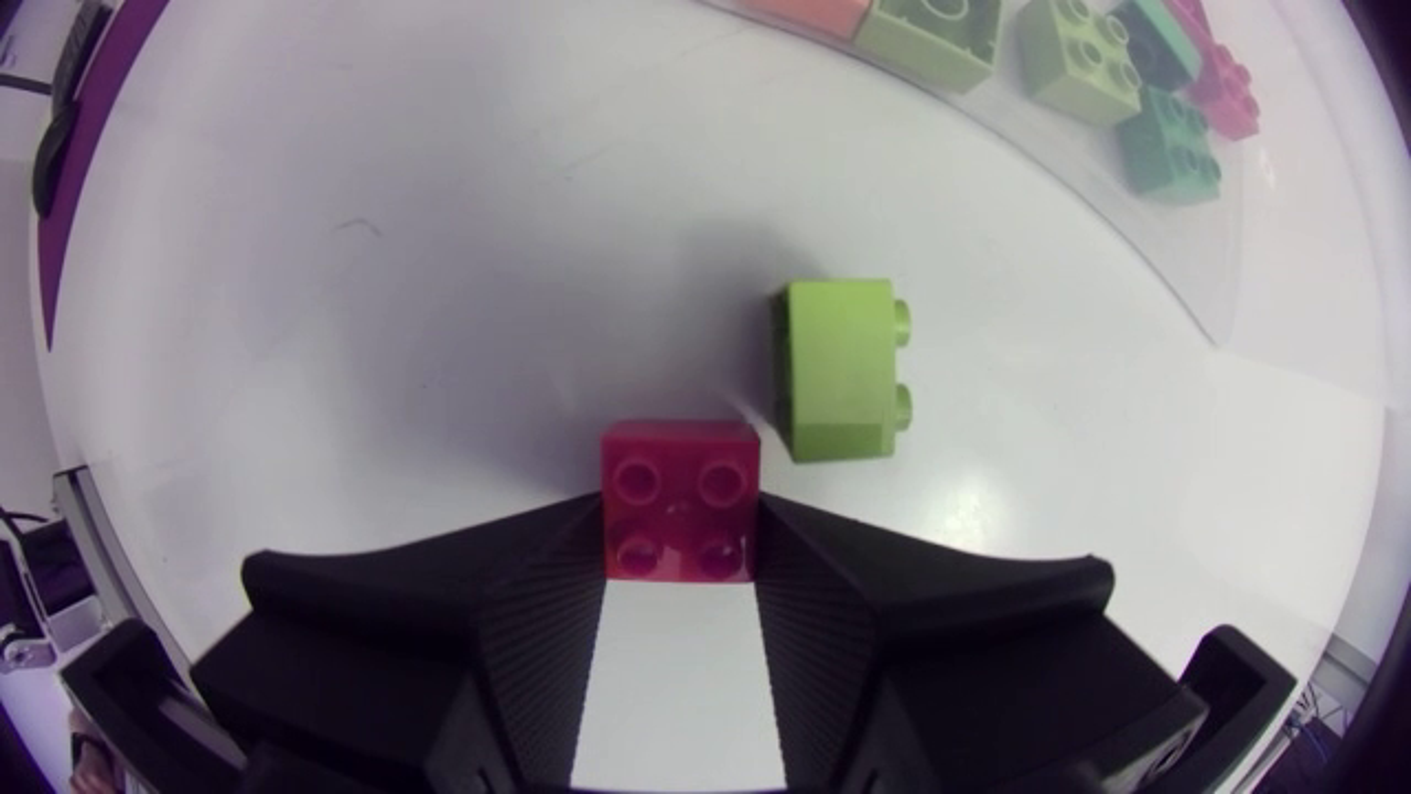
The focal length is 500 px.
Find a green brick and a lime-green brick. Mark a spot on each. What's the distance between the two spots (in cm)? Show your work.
Green brick: pixel (841, 318), depth ≈ 8.2 cm
Lime-green brick: pixel (933, 36), depth ≈ 8.1 cm
Difference across the image ≈ 6.9 cm
Depth difference = 8.2 - 8.1 = 0.1 cm
Total distance = √(difference across the image² + depth difference²) = √(6.9² + 0.1²) = 6.9 cm
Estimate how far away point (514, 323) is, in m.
0.117
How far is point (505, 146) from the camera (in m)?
0.114
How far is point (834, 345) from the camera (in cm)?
8.2
